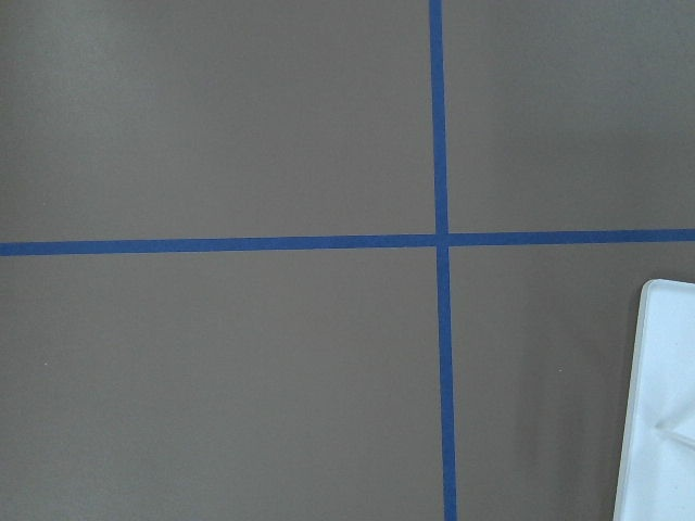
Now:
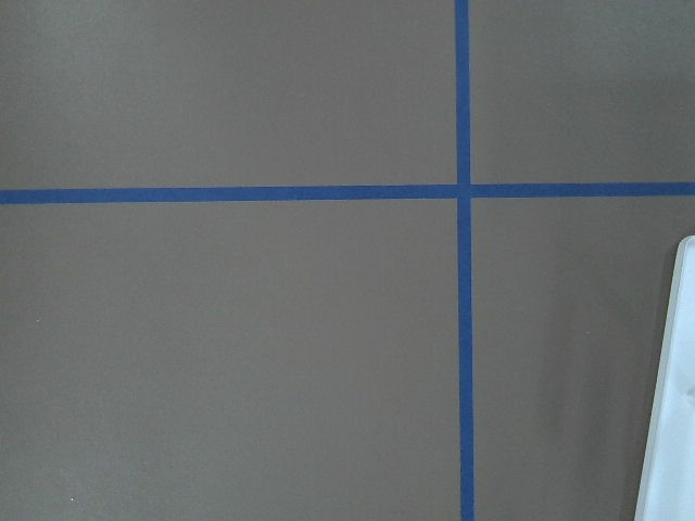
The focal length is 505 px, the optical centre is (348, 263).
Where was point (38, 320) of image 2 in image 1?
[45, 363]
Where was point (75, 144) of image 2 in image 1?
[83, 200]
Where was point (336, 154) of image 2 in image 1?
[324, 207]
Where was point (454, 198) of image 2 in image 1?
[433, 246]
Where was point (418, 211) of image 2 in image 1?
[400, 258]
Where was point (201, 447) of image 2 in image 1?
[198, 483]
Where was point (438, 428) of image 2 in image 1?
[421, 462]
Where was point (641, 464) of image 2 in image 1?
[614, 494]
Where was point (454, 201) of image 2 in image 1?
[433, 249]
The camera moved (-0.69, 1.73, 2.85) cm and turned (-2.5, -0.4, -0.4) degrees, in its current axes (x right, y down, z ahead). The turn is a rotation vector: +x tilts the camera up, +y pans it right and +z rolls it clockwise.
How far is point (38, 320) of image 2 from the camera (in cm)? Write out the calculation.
Same point in image 1: (45, 363)
Lens distortion: small
Without the rotation = (45, 363) rotated by (2.5, 0.4, 0.4) degrees = (51, 338)
Shift in y = 338 - 320 = 18 px
Pixels from centre = 338 - 263 = 75 px
Depth = (focal length * move down - pixels from centre * move ahead) / shift = (505 * 1.73 - 75 * 2.85) / 18 = (873.65 - 213.75) / 18 = 659.9 / 18 = 36.7 cm
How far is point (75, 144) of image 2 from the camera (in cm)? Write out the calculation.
Same point in image 1: (83, 200)
Lens distortion: small
Without the rotation = (83, 200) rotated by (2.5, 0.4, 0.4) degrees = (86, 176)
Shift in y = 176 - 144 = 32 px
Pixels from centre = 176 - 263 = -87 px
Depth = (focal length * move down - pixels from centre * move ahead) / shift = (505 * 1.73 - (-87) * 2.85) / 32 = (873.65 - (-247.95)) / 32 = 1121.6 / 32 = 35.0 cm
